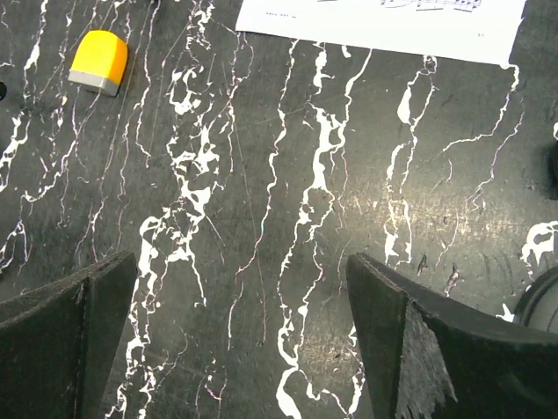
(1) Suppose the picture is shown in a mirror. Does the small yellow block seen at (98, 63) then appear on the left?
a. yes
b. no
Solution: b
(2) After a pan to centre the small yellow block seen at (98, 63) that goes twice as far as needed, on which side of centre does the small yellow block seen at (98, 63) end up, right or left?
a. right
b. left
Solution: a
